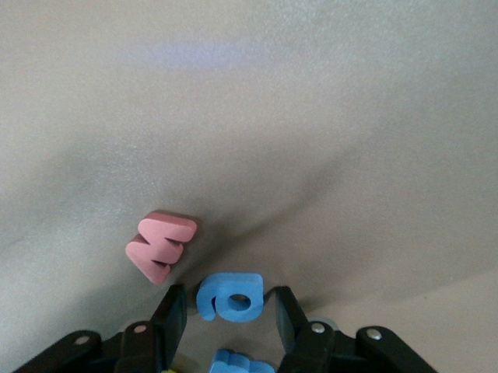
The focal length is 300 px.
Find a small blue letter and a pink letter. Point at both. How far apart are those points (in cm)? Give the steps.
Small blue letter: at (231, 295), depth ≈ 14.8 cm
Pink letter: at (159, 245), depth ≈ 14.0 cm
Offset across the image ≈ 4.2 cm
Depth offset = 14.8 − 14.0 = 0.8 cm
Straight-line distance = √(offset across the image² + depth offset²) = √(4.2² + 0.8²) = 4.3 cm
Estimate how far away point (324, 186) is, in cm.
13.5
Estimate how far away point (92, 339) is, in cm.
10.5
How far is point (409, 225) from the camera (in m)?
0.138
